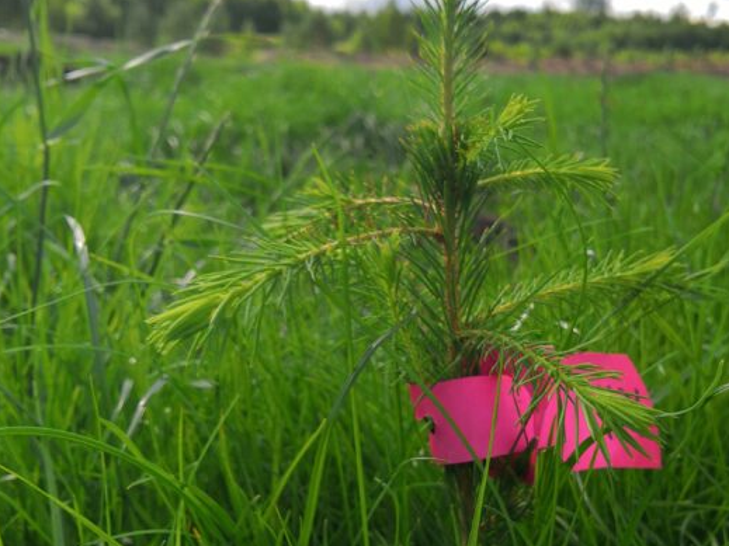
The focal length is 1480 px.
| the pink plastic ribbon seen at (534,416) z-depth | 48cm |
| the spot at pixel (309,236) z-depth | 48cm |
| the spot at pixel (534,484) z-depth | 50cm |
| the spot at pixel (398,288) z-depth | 49cm |
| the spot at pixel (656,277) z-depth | 50cm |
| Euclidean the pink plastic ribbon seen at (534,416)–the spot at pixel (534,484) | 3cm |
